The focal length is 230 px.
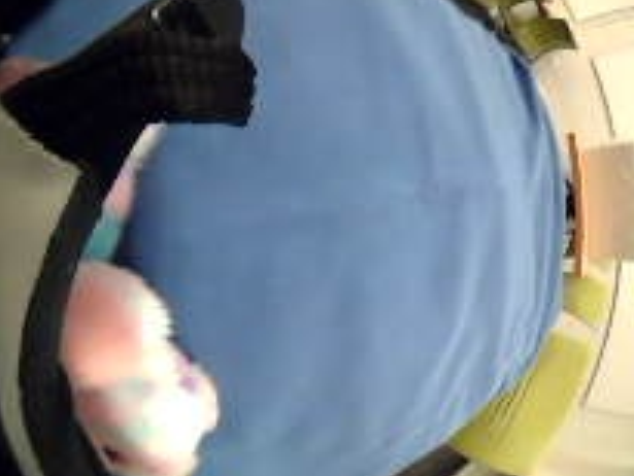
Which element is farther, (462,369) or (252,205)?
(462,369)

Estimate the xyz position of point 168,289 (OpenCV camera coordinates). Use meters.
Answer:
(-0.065, 0.022, 0.092)

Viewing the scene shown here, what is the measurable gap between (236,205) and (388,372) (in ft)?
0.43

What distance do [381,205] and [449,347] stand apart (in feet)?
0.41

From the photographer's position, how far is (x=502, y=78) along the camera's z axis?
0.582 ft

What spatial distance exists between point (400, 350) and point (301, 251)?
91 mm

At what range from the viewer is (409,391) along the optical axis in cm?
13.8

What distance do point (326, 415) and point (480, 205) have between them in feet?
0.61

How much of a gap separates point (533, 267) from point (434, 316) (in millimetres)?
180

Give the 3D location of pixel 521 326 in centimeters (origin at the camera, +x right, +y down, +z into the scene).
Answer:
(23.2, 10.4, 19.5)

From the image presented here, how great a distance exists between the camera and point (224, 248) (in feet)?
0.33

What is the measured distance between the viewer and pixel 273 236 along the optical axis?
10.6 cm

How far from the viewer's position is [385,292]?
127mm

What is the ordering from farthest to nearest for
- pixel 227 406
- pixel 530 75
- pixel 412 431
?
pixel 530 75, pixel 412 431, pixel 227 406

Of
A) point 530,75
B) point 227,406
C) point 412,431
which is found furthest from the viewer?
point 530,75

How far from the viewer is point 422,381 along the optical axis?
0.14 m

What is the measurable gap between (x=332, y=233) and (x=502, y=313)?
0.20m

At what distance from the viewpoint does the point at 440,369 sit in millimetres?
148

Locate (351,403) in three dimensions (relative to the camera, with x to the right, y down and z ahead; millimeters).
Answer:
(18, 101, 122)

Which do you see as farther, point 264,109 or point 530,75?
point 530,75

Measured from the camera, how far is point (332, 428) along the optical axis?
0.12m

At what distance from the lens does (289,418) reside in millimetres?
110

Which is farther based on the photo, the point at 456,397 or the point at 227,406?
the point at 456,397
